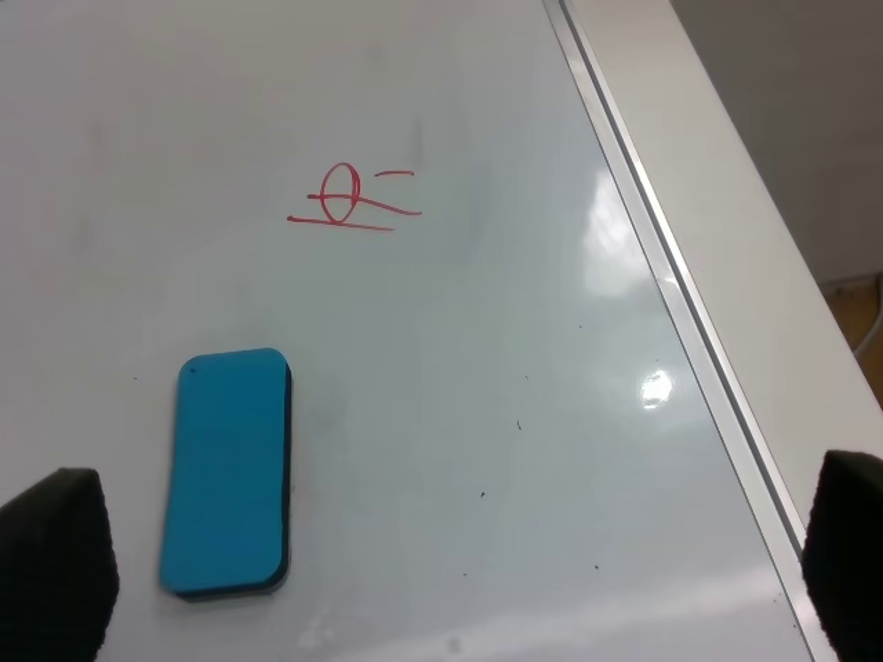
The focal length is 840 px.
From the hand's current position, the notes is to the left.
With respect to the gripper tips, the lateral displacement of the eraser is 0.09 m left.
Projected onto the approach axis, the distance from the fingertips to the eraser comes to 0.22 m.
The gripper's remaining advance to be level with the notes is 0.38 m.
